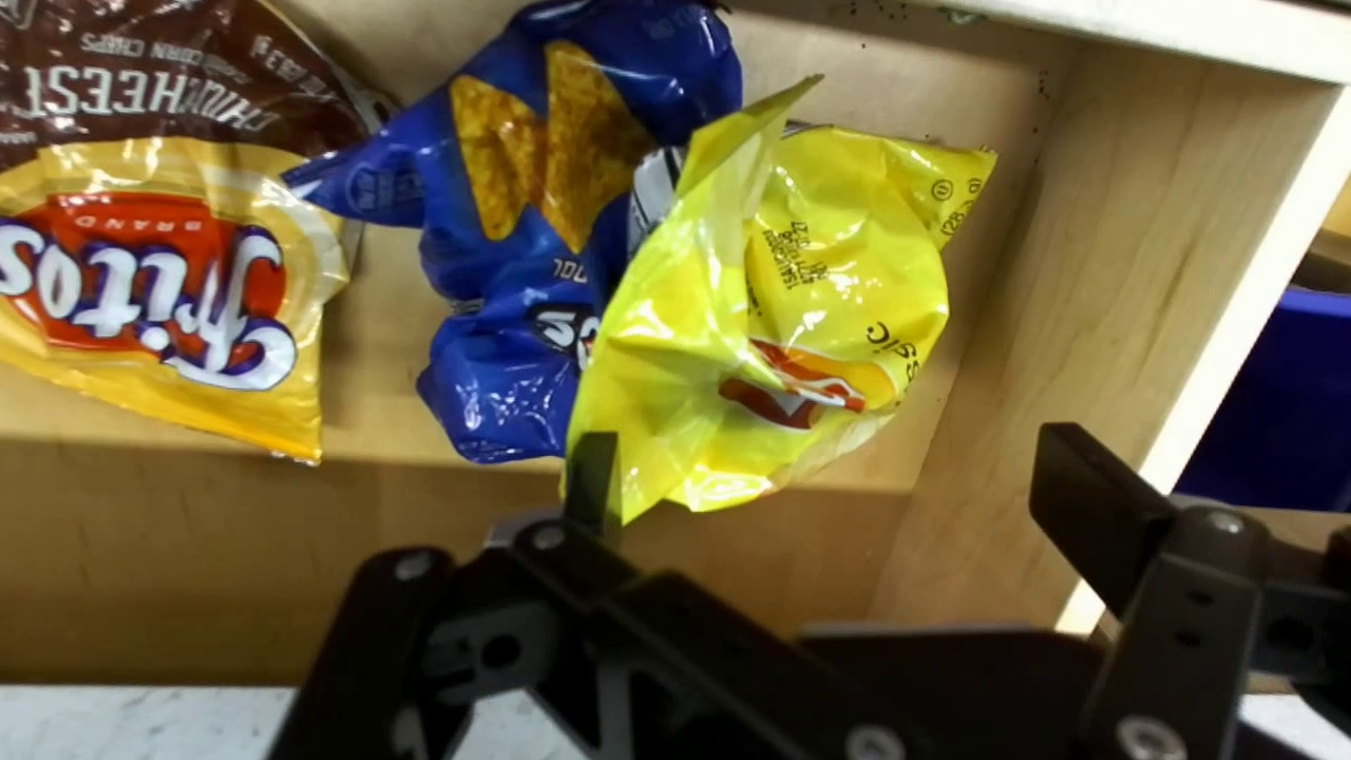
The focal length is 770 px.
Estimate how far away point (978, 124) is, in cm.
22.8
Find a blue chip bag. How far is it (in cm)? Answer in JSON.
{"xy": [499, 165], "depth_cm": 17.8}
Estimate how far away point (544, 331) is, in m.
0.193
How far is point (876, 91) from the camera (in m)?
0.220
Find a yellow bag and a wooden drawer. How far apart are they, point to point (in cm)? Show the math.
Yellow bag: at (776, 315), depth ≈ 17.4 cm
Wooden drawer: at (185, 545), depth ≈ 26.7 cm
Offset across the image ≈ 20.5 cm
Depth offset = 26.7 − 17.4 = 9.3 cm
Straight-line distance = √(offset across the image² + depth offset²) = √(20.5² + 9.3²) = 22.5 cm
